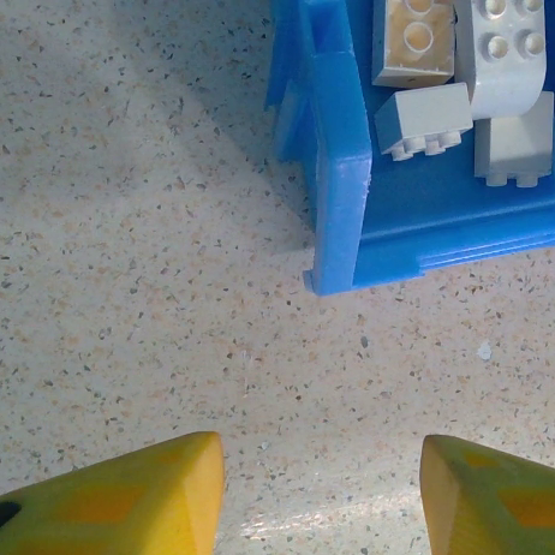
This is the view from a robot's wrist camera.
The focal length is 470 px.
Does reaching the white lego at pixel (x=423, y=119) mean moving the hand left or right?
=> right
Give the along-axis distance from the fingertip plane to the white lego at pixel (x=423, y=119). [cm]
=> 13.4 cm
